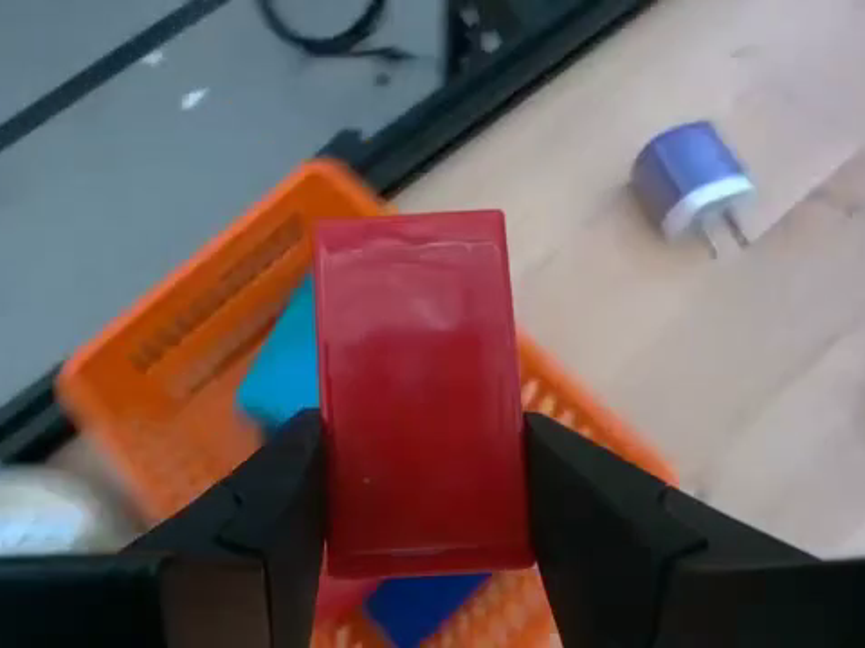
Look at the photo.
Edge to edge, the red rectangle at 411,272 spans 3 centimeters.
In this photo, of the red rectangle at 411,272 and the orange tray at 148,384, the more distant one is the orange tray.
